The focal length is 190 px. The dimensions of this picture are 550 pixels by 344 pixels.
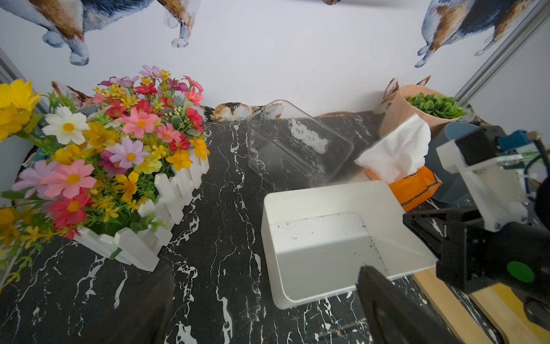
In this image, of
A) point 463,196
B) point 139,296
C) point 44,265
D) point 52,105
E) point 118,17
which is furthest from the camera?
point 463,196

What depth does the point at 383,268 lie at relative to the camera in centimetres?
32.3

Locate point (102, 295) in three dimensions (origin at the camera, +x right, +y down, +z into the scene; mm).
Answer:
(-227, 163, 262)

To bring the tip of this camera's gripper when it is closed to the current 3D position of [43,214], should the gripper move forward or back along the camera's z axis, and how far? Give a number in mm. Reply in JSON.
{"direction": "forward", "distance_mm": 74}

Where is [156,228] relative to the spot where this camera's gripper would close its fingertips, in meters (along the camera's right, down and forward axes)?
(-0.123, 0.011, 0.114)

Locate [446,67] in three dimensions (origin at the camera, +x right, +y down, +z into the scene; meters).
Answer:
(0.539, -0.286, 0.582)

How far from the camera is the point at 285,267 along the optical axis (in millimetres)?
310

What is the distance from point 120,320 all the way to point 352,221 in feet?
1.240

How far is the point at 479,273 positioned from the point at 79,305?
460 millimetres

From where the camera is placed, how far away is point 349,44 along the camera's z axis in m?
0.470

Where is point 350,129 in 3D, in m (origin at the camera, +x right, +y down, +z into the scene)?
(0.235, -0.104, 0.553)

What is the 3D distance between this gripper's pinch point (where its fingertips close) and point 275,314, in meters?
0.227

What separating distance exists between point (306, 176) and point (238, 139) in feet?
0.616

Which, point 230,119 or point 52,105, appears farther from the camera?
point 230,119

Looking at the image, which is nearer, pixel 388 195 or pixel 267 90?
pixel 388 195

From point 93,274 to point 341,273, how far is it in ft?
1.226

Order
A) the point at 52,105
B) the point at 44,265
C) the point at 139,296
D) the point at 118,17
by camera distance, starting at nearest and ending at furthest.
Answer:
1. the point at 139,296
2. the point at 52,105
3. the point at 44,265
4. the point at 118,17

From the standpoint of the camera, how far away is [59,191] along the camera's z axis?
154 millimetres

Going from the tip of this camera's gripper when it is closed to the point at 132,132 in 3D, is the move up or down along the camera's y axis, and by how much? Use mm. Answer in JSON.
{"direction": "up", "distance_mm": 86}

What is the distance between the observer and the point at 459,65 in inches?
23.04

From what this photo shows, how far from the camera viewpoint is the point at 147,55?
394mm

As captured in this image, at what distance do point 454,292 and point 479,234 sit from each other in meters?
0.216

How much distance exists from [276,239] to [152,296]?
0.272 m

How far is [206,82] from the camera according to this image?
0.462 meters

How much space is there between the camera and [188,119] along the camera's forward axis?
262 mm

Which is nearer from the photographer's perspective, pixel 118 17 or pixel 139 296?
pixel 139 296

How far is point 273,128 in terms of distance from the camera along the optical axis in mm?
515
